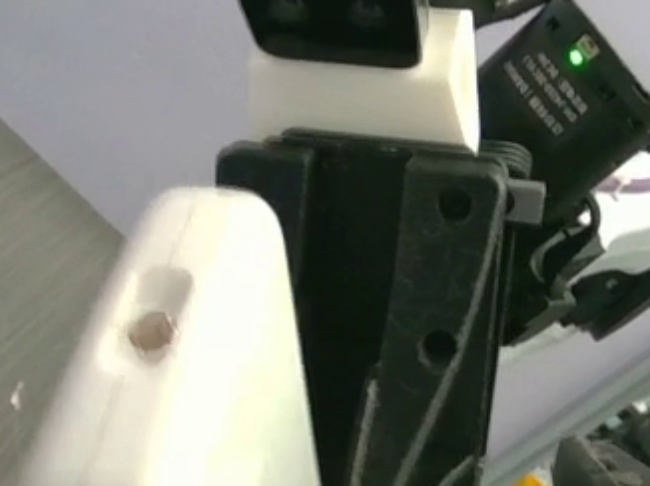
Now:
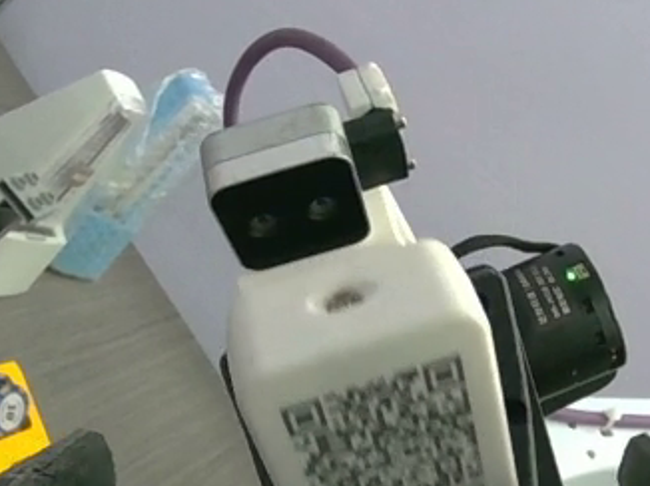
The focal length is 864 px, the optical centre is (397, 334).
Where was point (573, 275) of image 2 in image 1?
moved
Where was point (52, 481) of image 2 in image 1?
on the gripper
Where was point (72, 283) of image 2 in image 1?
out of view
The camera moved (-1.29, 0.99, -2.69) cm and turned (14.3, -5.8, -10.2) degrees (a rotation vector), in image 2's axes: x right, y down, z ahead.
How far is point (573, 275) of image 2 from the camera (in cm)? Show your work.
Match in image 1: it moved, so can't triangulate
Depth by eye ≈ 34.5 cm
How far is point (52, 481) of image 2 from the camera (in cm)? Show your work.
Match in image 1: it moves with the camera, so can't triangulate
Depth by eye ≈ 11.5 cm
